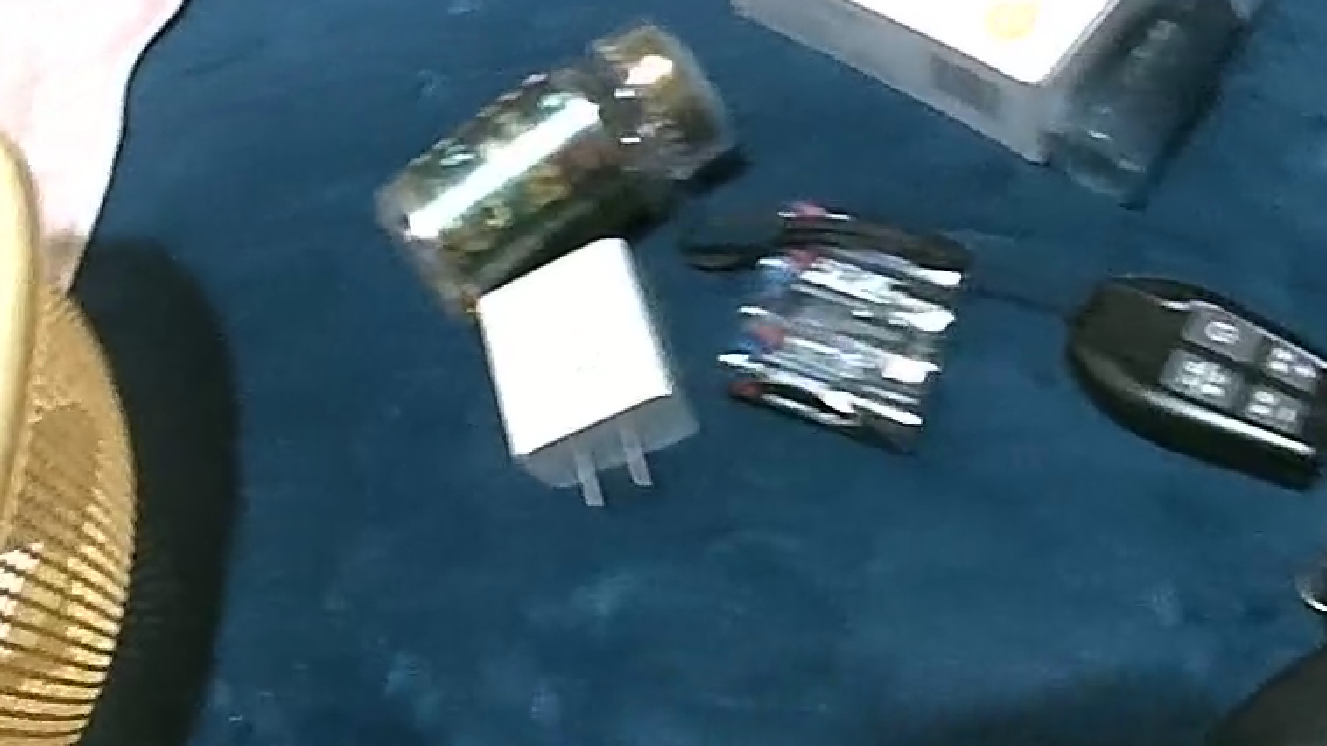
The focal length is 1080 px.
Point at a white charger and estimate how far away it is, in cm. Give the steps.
Position in the image: (580, 363)
Edges: (538, 268), (614, 464)
Apparent span = √((614 - 538)² + (464 - 268)²) = 210 px
Physical span ≈ 5.2 cm
Distance = focal length · physical span / apparent span = 1080 · 5.2 / 210 = 26.7 cm
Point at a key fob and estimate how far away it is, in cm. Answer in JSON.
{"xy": [1173, 363], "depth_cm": 20.9}
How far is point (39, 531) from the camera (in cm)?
23.5
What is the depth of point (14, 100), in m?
0.442
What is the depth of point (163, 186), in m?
0.369
